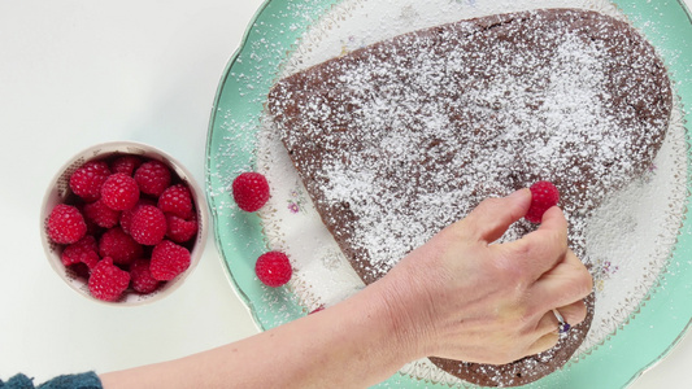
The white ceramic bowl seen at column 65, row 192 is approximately 9.1 centimetres in width.
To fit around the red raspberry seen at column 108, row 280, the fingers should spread 2.0 centimetres.
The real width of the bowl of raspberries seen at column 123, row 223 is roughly 9.0 centimetres.
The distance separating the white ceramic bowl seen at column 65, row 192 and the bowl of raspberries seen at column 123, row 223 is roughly 3.8 centimetres.
